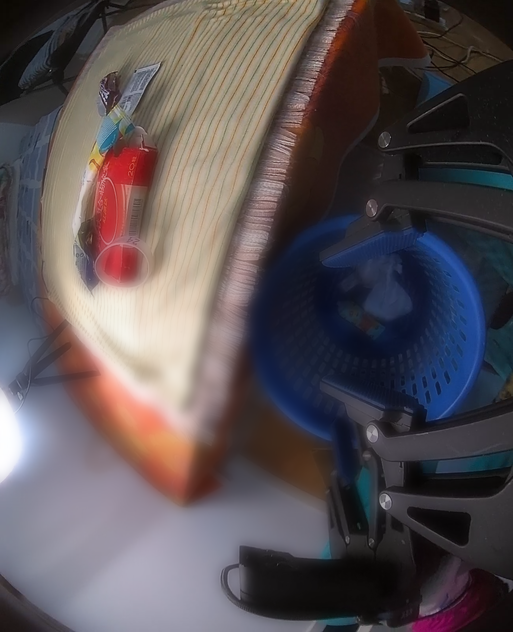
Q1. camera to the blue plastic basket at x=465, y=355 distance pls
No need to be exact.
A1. Roughly 0.18 m.

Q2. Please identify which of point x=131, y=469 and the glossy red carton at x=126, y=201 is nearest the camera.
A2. The glossy red carton at x=126, y=201 sits closer.

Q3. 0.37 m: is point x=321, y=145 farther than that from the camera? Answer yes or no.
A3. no

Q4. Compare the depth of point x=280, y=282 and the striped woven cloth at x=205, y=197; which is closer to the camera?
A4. The striped woven cloth at x=205, y=197 is in front.

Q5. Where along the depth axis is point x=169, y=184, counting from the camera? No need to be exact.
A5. Point x=169, y=184 sits about 0.18 m away.

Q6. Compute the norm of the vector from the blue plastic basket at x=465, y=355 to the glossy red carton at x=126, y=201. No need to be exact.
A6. Around 0.36 m.

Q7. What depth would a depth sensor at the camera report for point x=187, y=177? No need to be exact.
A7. Somewhere near 0.17 m.

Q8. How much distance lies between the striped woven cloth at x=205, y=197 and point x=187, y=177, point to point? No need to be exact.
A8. Looks like 0.03 m.

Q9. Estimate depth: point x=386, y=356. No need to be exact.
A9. That's 0.39 m.

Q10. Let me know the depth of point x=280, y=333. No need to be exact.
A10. Somewhere near 0.31 m.

